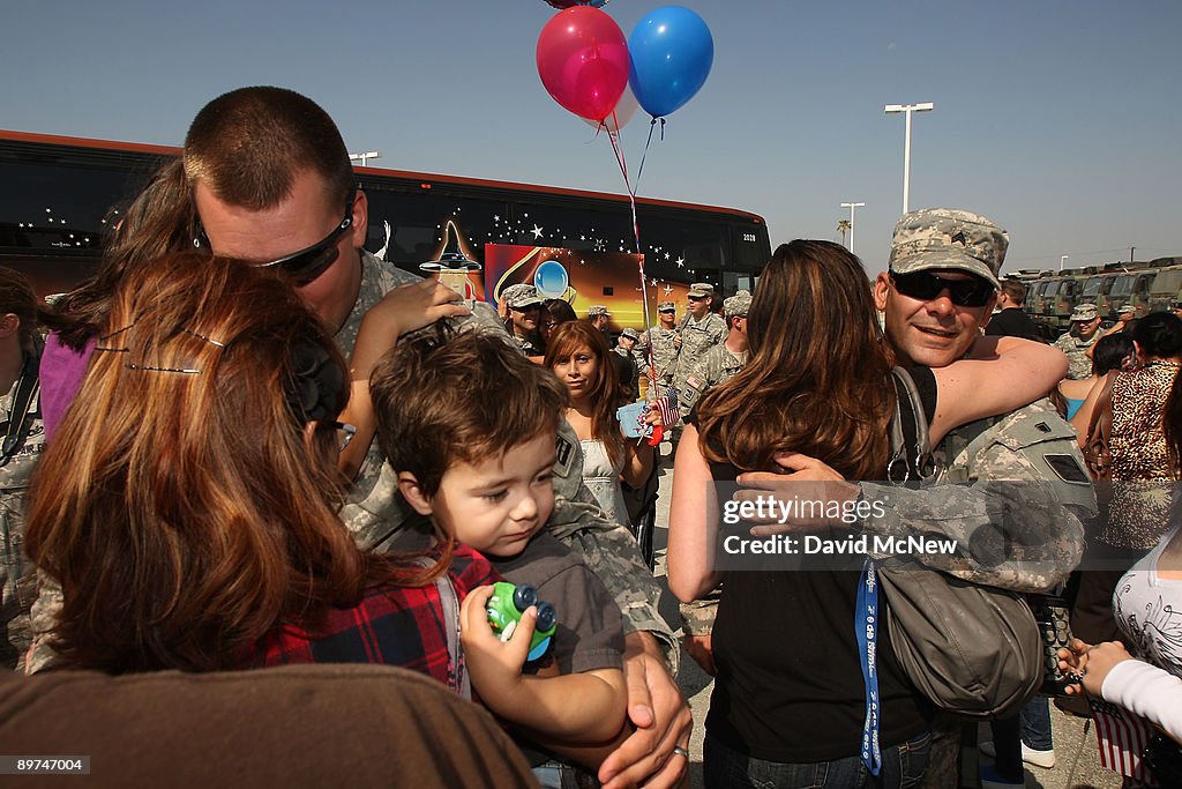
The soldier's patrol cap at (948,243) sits 54.8 in from the camera.
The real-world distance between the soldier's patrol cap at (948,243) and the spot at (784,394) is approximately 14.9 in.
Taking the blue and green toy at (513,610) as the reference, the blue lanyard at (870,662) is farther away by 14.1 in.
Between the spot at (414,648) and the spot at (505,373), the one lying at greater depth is the spot at (505,373).
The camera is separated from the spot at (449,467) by 43.4 in.
